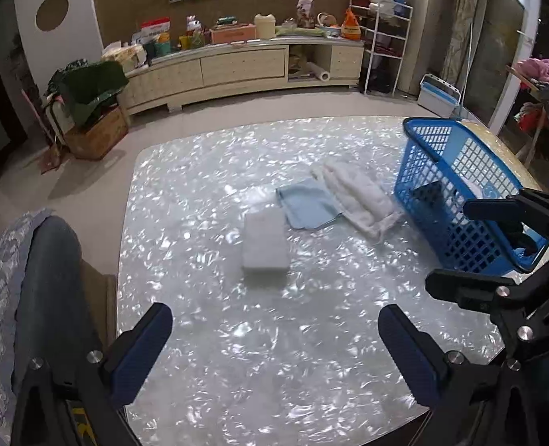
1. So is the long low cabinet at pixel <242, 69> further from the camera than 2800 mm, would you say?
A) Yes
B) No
B
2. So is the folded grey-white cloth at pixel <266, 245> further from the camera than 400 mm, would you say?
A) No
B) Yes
A
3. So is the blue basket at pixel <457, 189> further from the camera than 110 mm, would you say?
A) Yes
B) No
A
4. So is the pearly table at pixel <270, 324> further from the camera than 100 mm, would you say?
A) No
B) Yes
B
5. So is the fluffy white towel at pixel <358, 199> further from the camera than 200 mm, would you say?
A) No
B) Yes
B
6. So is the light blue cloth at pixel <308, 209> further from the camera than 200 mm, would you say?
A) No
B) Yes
B
